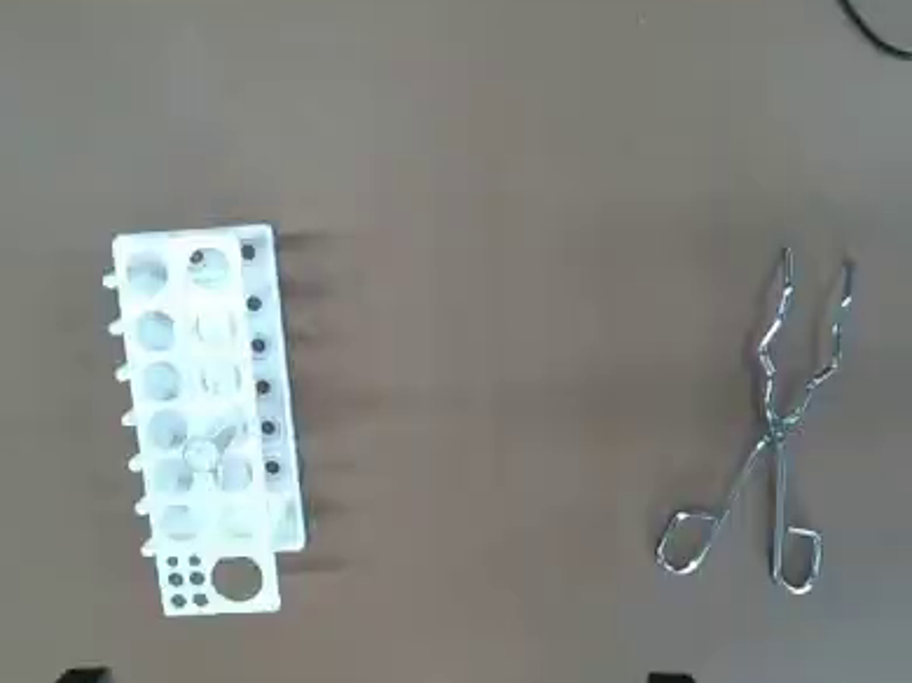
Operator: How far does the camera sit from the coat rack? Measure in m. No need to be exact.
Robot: Not in this picture.
